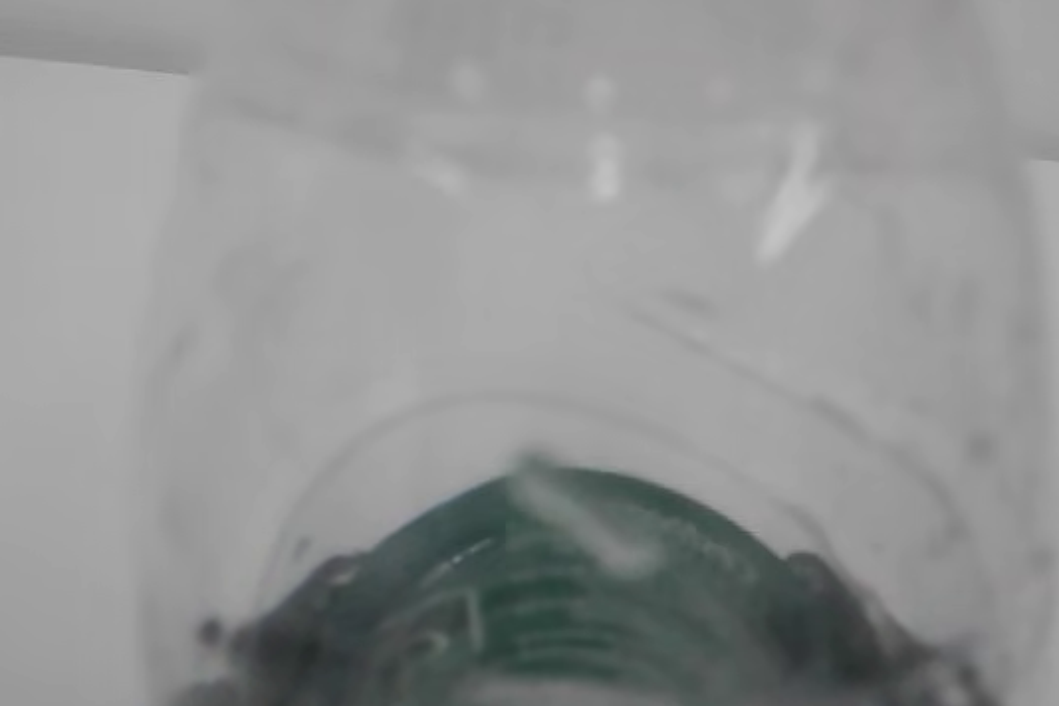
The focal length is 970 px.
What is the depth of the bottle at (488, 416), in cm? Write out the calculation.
Physical size ≈ 24.0 cm
Opposite edges: (141, 416), (1044, 416)
Size in the image = 1044 - 141 = 903 px
Depth = focal length · physical size / size in the image = 970 · 24.0 / 903 = 25.8 cm
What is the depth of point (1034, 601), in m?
0.224
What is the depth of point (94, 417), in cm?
25.1
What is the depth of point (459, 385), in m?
0.266
